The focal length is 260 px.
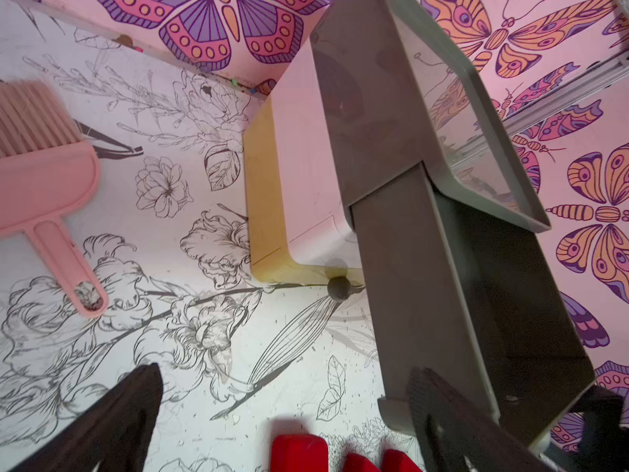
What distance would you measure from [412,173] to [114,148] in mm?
266

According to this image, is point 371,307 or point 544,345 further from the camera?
point 544,345

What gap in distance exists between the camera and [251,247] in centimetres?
29.5

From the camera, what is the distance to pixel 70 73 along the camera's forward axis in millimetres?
231

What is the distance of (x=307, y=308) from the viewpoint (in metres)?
0.324

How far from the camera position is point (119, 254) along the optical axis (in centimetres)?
21.3

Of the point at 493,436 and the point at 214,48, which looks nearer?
the point at 493,436

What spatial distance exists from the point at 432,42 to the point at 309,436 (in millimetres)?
383

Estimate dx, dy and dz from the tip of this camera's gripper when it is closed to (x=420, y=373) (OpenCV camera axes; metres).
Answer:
(0.049, -0.001, 0.008)

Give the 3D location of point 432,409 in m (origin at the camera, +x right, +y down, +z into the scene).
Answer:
(0.039, 0.055, 0.096)

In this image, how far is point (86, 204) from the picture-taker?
207mm

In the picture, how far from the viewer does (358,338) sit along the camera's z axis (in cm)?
36.2

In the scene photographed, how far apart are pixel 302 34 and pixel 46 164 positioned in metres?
0.335

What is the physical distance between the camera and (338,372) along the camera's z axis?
0.323 meters

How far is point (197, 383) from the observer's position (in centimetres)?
22.2

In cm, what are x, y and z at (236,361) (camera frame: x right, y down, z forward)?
(-7.6, 11.3, 25.0)

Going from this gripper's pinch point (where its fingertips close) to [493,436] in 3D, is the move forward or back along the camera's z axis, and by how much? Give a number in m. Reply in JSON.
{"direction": "back", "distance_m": 0.022}

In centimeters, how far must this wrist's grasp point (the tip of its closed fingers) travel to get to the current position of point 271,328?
19.8

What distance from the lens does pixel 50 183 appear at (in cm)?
19.1

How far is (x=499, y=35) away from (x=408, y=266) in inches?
20.54

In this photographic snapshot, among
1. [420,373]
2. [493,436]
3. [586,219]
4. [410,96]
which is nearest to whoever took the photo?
[493,436]

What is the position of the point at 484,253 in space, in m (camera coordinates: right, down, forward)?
(0.171, 0.016, 0.290)

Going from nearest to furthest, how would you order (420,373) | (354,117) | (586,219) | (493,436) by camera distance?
(493,436) → (420,373) → (354,117) → (586,219)

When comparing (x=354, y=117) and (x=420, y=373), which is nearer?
(x=420, y=373)

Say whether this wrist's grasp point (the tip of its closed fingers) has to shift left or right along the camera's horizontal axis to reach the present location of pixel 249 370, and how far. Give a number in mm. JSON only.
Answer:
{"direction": "left", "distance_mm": 54}

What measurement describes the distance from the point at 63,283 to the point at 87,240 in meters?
0.037

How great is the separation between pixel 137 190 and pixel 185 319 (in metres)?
0.125
